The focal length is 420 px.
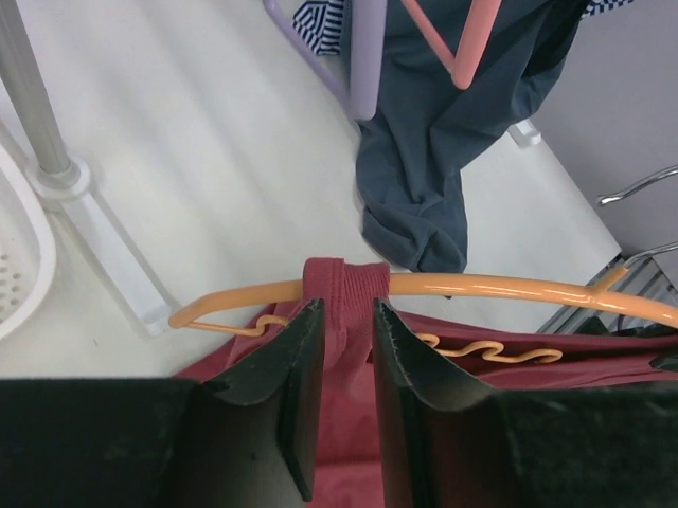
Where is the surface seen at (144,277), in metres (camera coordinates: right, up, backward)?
(-0.199, -0.023, -0.409)

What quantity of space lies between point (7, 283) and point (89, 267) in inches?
2.60

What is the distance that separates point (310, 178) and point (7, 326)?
349 mm

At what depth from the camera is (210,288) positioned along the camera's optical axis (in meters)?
0.447

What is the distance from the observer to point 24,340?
1.221 ft

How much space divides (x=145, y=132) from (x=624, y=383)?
1.706 feet

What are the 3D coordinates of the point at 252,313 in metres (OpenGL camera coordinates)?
(-0.101, -0.065, -0.454)

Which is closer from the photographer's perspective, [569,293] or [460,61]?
[460,61]

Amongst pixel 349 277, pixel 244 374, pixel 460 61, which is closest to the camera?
pixel 244 374

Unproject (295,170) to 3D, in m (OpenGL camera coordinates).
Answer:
(-0.064, 0.108, -0.534)

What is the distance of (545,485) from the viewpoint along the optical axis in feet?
0.095

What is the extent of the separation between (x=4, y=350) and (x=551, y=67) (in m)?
0.603

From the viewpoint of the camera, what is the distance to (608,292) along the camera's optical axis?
199mm

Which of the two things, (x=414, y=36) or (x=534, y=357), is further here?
(x=414, y=36)

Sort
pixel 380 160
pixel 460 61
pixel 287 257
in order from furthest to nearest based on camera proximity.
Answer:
pixel 380 160 > pixel 287 257 > pixel 460 61

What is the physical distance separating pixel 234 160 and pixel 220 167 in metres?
0.020

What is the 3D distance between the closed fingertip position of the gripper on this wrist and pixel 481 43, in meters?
0.114

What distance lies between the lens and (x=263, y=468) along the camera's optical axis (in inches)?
2.31

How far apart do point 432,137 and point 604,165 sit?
35.7cm

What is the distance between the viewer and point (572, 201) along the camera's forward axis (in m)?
0.713

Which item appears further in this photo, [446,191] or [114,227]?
[446,191]

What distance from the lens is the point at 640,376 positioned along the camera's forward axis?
10.44 inches

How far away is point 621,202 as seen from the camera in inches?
28.00

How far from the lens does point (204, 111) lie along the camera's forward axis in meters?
0.516

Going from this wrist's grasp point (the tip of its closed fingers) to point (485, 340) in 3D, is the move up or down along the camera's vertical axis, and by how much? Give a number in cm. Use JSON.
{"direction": "down", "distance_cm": 3.8}

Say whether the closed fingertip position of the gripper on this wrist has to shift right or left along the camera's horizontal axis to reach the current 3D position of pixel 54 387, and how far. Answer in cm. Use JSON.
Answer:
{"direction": "left", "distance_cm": 2.5}

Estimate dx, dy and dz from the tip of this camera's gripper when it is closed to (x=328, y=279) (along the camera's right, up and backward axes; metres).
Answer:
(-0.008, 0.008, -0.041)
